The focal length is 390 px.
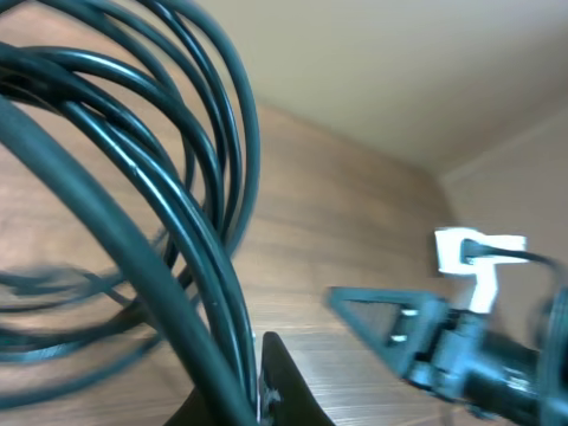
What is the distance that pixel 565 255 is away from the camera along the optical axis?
802mm

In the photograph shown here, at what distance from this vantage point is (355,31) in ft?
1.901

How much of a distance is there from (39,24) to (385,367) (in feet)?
2.001

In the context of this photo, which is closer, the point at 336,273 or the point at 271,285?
the point at 271,285

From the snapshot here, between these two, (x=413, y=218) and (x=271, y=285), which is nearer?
(x=271, y=285)

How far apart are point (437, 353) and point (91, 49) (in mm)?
487

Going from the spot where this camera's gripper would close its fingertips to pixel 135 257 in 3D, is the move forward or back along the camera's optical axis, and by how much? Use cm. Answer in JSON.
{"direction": "back", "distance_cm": 3.9}

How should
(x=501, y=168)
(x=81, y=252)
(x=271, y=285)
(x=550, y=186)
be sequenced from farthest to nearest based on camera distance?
(x=501, y=168) > (x=550, y=186) > (x=271, y=285) > (x=81, y=252)

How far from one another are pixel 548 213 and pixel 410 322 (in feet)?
2.378

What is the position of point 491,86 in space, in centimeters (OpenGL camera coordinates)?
(39.6, 24.2, -76.2)

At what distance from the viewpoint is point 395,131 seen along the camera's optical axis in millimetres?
827

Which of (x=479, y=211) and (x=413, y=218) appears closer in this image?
(x=413, y=218)

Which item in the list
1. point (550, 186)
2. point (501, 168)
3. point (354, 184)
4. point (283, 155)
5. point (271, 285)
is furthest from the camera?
point (501, 168)

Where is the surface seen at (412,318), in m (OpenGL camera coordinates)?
(0.093, -0.077, -0.287)

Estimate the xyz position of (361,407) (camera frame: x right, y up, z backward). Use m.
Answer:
(0.093, -0.237, -0.472)

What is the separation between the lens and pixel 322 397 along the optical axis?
0.439 m

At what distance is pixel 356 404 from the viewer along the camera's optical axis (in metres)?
0.470

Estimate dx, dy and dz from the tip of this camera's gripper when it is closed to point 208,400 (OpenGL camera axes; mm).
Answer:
(-3, 5, 37)

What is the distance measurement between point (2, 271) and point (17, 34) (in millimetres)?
271

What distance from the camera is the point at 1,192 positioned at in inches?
12.26

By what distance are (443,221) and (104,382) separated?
0.796 m

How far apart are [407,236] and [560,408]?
510 mm

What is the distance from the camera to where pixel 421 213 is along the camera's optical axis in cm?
84.7

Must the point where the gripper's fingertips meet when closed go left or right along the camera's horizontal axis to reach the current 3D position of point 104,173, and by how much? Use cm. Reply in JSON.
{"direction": "left", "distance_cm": 15.8}

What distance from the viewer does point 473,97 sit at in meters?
0.779

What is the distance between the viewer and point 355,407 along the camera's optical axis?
46.6cm

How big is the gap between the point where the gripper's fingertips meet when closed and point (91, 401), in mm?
265
